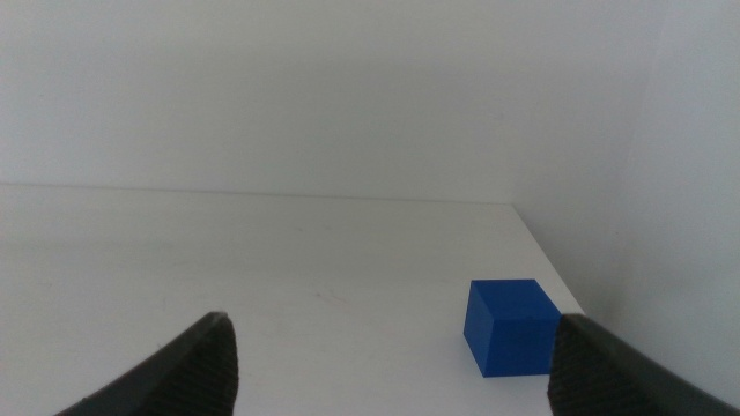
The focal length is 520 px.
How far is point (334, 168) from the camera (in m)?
0.655
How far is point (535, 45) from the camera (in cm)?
59.9
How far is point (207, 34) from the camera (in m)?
0.588
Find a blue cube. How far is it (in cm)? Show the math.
Location: (508, 327)
Opposite edges: (512, 280), (512, 376)
Size in the image = 376 - 280 = 96 px
Physical size: about 6.9 cm
Distance from the camera = focal length * physical size / size in the image = 520 * 6.9 / 96 = 37.4 cm
